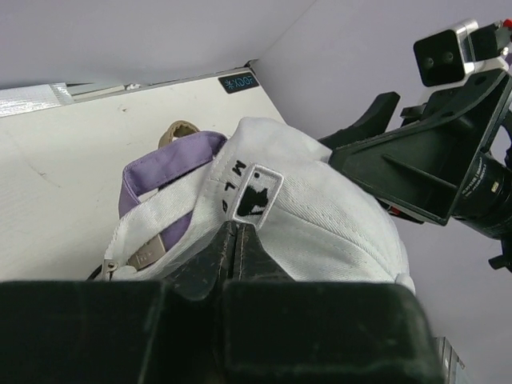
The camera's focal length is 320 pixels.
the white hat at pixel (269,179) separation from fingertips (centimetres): 2.8
